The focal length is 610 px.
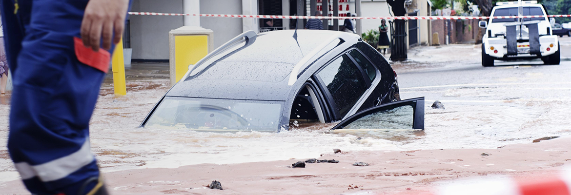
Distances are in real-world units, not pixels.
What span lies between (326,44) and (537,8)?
1224cm

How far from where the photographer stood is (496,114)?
23.5 feet

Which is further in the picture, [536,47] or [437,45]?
[437,45]

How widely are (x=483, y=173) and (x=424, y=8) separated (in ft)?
121

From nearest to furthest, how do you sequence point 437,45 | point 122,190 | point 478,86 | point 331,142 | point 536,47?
point 122,190
point 331,142
point 478,86
point 536,47
point 437,45

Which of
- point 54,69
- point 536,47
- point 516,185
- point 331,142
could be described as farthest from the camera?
point 536,47

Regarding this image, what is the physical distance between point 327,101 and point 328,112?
0.11m

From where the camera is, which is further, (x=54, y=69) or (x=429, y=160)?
(x=429, y=160)

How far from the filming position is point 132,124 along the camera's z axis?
22.4 ft

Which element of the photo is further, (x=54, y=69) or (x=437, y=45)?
(x=437, y=45)

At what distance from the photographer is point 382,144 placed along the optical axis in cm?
518

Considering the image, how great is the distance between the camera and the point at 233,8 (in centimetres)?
2067

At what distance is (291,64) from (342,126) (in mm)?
763

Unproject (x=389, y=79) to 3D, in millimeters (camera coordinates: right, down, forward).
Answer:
(1182, -208, 6918)

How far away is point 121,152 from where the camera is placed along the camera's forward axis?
5.06 metres

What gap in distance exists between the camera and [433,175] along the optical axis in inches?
146

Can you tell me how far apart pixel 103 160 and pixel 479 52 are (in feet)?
74.6

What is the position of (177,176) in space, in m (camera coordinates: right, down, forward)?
(-0.69, 0.51, 3.91)

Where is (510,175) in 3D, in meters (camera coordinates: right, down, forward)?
(1.31, 0.45, 3.54)

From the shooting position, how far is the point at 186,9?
17.4 m

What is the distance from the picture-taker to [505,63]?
56.3 ft

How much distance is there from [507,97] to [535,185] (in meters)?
7.70

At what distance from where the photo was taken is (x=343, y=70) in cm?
613
